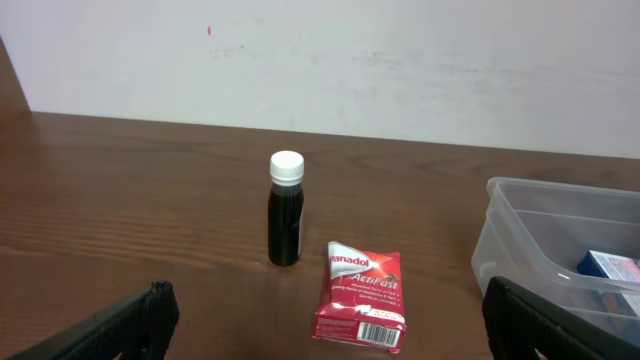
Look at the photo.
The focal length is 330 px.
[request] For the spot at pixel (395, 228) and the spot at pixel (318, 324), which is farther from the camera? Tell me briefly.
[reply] the spot at pixel (395, 228)
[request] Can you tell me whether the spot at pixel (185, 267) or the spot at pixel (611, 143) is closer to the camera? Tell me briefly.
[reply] It looks like the spot at pixel (185, 267) is nearer.
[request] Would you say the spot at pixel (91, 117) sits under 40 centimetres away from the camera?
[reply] No.
